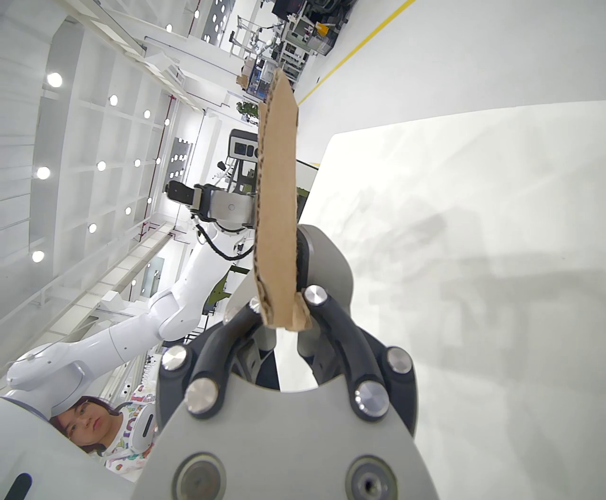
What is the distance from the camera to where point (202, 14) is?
16.058ft

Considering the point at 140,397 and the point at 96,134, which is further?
the point at 96,134

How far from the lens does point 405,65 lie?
1.53 metres

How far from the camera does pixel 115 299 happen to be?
4.15 meters

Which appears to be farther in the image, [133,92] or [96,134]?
[133,92]

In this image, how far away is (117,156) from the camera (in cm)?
436.4

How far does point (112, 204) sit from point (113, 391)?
3571mm

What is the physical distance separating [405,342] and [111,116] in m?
5.81

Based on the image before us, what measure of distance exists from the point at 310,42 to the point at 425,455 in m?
4.35

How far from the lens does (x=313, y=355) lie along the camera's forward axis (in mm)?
92

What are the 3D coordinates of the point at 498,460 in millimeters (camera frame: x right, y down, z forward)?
(138, 158, 135)

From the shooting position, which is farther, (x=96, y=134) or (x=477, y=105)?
(x=96, y=134)

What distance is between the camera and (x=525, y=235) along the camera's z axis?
0.538 feet

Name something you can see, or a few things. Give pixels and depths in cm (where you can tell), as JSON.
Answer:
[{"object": "smooth white table", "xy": [449, 236], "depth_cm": 22.7}, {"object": "carton", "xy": [276, 198]}]

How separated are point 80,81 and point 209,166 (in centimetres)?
268.9

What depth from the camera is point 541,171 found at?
16.3 centimetres

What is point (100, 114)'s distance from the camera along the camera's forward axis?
147.74 inches

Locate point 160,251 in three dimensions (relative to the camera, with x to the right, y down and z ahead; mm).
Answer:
(-3402, 342, 5289)
